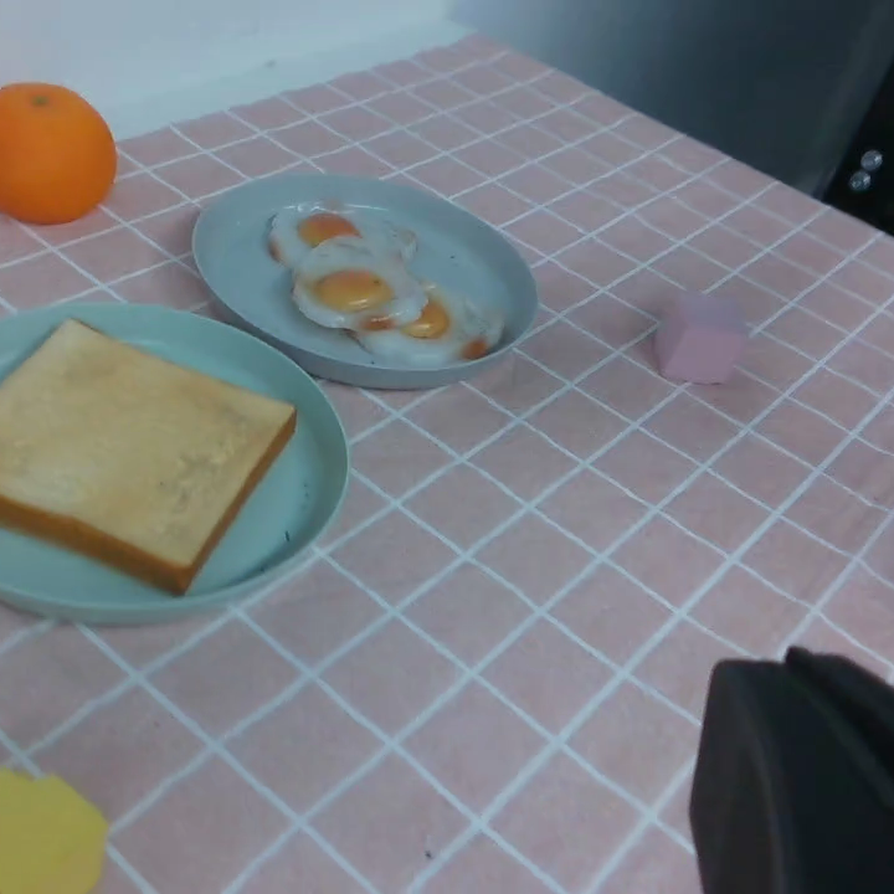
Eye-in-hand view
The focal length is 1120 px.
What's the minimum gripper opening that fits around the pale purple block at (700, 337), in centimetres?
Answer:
4.4 cm
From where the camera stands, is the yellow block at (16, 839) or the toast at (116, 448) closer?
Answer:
the yellow block
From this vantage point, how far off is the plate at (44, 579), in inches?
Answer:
16.2 in
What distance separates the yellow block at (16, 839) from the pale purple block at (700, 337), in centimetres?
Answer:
42.6 cm
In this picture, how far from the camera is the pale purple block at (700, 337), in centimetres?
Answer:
58.5 cm
